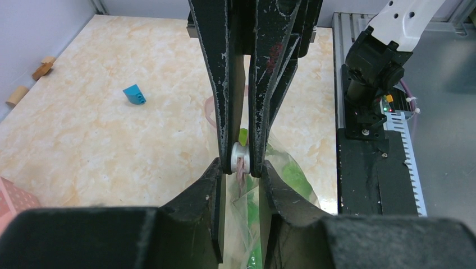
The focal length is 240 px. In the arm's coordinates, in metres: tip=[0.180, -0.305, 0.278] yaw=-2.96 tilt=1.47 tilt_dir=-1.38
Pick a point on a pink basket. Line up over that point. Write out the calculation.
Pink basket: at (18, 201)
Spot straight below the gripper: (241, 166)
Offset right in the picture ≈ -0.353 m
Offset up in the picture ≈ 0.053 m (as if seen from straight overhead; perspective puts the point's pixel below the landing spot)
Picture right, in the arm's axes = (cos(yaw), sin(yaw)) = (cos(-2.96), sin(-2.96)) = (-0.984, -0.181)
Picture up, in the arm's axes = (-sin(yaw), cos(yaw)) = (0.181, -0.984)
Move = offset right * picture right + offset up * picture up = -0.353 * (-0.984, -0.181) + 0.053 * (0.181, -0.984) = (0.357, 0.012) m
New position = tip + move = (0.180, -0.305) + (0.357, 0.012) = (0.537, -0.293) m
Distance to move = sqrt(0.357^2 + 0.012^2) = 0.357 m
Already lined up (within 0.02 m)? 0.357 >= 0.02, so no
